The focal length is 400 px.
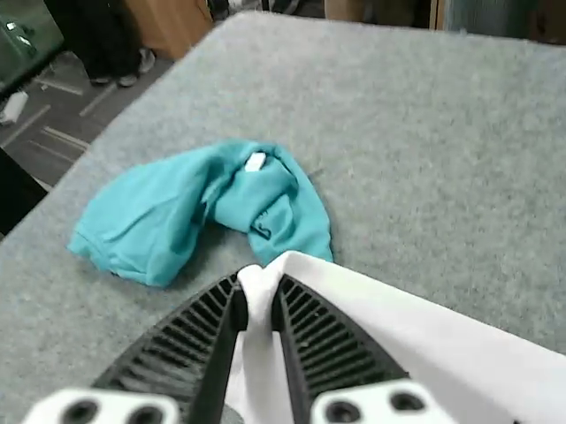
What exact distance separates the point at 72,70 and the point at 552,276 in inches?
92.31

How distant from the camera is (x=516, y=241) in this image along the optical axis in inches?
11.17

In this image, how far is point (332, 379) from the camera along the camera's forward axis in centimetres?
8.4

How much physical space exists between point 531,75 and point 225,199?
0.984 ft

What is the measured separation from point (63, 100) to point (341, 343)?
2199mm

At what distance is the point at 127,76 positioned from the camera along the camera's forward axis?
6.112 feet

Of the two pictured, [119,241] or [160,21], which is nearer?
[119,241]

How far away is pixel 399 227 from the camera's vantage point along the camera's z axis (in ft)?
1.020

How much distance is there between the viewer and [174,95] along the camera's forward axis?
0.478m

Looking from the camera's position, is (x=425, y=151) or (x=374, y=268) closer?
(x=374, y=268)

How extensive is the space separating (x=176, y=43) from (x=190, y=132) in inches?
63.53

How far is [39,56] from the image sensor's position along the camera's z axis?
6.807ft

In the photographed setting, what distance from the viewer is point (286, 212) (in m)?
0.315

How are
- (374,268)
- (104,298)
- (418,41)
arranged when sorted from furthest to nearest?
(418,41) → (104,298) → (374,268)

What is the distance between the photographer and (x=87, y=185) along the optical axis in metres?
0.423

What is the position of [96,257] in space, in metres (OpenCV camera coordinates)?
(-0.147, 0.041, 0.335)

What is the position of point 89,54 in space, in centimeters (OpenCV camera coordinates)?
(-81.6, -67.7, 178.8)
